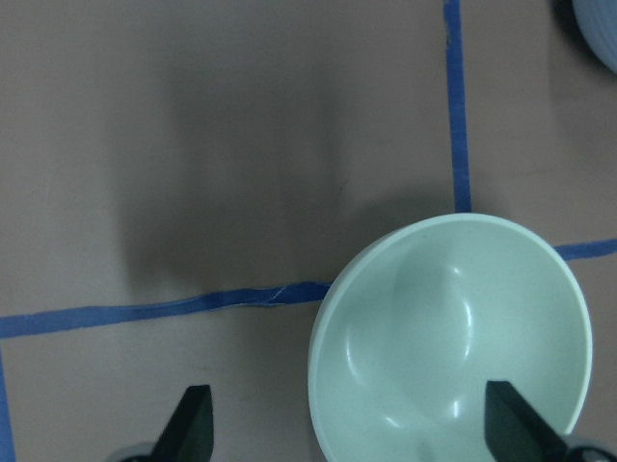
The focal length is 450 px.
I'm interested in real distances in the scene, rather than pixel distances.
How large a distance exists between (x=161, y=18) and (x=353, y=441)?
0.213 meters

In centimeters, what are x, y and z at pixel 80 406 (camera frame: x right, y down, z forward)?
(-10.7, 8.1, 20.7)

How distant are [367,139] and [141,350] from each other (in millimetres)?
152

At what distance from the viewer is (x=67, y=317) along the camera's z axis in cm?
20.3

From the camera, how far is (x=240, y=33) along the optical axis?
21.1 cm

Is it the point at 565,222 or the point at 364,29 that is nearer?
the point at 364,29

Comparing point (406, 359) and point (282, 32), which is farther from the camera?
point (406, 359)

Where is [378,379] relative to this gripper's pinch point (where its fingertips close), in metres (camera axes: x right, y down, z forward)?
(0.023, 0.019, 0.072)

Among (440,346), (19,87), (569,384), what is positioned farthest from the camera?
(440,346)

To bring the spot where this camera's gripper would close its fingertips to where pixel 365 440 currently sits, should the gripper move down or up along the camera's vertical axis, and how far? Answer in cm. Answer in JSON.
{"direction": "down", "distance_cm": 4.3}

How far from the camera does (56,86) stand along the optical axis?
195 millimetres

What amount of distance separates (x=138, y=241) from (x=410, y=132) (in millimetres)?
146

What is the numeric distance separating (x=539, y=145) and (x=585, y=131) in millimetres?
32

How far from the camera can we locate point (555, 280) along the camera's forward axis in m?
0.204

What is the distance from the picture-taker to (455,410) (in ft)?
0.781

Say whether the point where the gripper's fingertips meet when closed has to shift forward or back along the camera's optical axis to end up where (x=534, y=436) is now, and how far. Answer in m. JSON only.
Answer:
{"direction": "back", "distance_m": 0.048}

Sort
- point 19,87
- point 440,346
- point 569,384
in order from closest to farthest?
point 19,87, point 569,384, point 440,346

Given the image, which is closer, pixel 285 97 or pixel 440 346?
pixel 285 97

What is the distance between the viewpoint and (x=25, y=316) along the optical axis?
7.83 inches

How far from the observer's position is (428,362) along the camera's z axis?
242 millimetres

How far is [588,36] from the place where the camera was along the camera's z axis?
231 mm

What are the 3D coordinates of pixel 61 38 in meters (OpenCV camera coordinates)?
(-0.109, -0.085, 0.194)

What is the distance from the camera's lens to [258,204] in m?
0.219

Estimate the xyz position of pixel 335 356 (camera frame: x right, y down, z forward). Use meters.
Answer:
(0.012, 0.060, 0.215)

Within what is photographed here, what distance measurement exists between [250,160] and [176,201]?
0.131 ft

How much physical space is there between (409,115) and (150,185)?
134 millimetres

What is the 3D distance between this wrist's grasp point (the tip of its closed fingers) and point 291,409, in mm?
80
